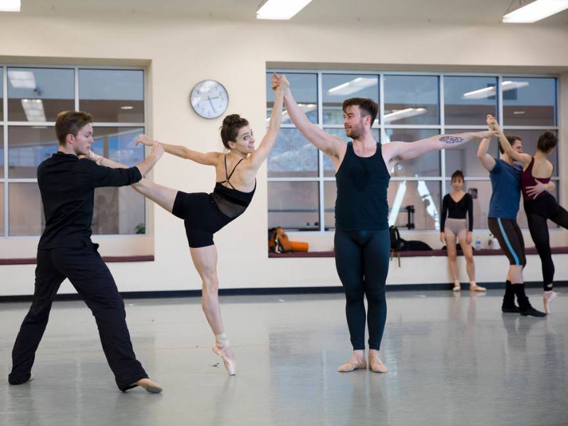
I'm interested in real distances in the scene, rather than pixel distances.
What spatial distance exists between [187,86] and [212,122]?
0.59 m

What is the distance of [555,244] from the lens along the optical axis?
10.8 meters

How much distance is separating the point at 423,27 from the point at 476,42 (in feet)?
2.77

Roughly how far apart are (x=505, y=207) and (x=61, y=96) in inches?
243

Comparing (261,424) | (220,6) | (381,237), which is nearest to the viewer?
(261,424)

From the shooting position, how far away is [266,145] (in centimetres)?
405

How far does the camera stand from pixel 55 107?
954 cm

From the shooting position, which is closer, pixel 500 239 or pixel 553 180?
pixel 500 239

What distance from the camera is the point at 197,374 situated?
418 centimetres

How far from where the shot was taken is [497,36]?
10.0 metres

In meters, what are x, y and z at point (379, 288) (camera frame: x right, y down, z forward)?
(0.58, 0.46, 4.19)

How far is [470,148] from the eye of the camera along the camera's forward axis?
10.7m

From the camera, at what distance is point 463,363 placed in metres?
4.34

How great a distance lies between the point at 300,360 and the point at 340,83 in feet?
21.4

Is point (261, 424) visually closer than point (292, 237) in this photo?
Yes

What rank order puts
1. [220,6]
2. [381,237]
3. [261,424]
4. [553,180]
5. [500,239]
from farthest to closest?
1. [553,180]
2. [220,6]
3. [500,239]
4. [381,237]
5. [261,424]

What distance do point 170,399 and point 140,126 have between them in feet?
22.0

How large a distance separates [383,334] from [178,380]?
225 cm

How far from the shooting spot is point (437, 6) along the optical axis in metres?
9.05

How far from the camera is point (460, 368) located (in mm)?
4185

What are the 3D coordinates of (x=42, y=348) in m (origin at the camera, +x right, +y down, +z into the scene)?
(-1.84, 1.02, 5.20)

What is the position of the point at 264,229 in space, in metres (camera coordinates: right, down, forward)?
(-0.27, 0.22, 9.37)

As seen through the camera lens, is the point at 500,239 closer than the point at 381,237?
No
